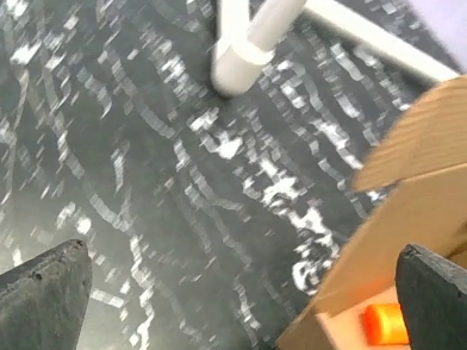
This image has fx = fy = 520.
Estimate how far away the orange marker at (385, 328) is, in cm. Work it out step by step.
Physical size ≈ 2.6 cm
Edge pixels: (384, 304), (387, 346)
Apparent size = sqrt((387 - 384)^2 + (346 - 304)^2) = 42 px
Depth = focal length * physical size / apparent size = 520 * 2.6 / 42 = 32.2 cm
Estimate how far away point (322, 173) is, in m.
0.432
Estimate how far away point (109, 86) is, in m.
0.360
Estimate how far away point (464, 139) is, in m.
0.224
